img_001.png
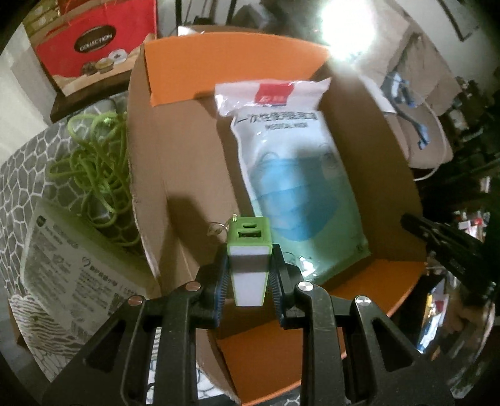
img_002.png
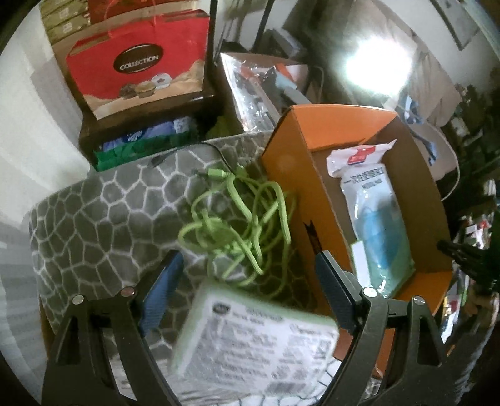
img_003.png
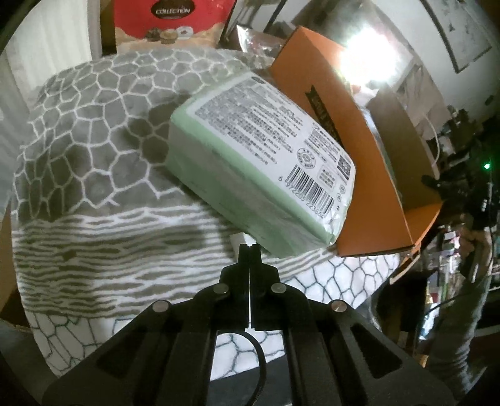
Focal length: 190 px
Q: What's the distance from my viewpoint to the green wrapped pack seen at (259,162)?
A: 10.4 cm
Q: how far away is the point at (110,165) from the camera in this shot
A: 14.1 cm
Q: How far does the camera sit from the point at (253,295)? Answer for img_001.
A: 13.0 cm
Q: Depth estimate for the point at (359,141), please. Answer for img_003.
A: 14.8 cm
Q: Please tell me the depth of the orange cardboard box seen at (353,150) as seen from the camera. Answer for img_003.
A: 15.8 cm
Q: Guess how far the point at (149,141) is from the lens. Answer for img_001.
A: 14.7 cm
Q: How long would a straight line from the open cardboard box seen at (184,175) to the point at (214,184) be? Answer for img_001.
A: 3.2 cm
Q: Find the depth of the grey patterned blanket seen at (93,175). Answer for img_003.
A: 13.3 cm
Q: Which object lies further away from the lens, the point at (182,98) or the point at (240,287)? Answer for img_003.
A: the point at (182,98)
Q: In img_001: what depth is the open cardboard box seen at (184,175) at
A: 18.7 cm
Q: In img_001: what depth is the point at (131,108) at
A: 10.2 cm
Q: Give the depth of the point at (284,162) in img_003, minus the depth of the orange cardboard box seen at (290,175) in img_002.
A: -7.3 cm
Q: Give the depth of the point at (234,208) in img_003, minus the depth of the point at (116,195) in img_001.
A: -3.2 cm
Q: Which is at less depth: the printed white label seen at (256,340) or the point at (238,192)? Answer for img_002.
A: the printed white label seen at (256,340)
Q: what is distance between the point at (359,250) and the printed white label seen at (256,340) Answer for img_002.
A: 16.5 cm
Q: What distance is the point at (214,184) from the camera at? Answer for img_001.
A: 19.3 cm
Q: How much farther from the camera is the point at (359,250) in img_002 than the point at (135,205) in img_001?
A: 11.5 cm
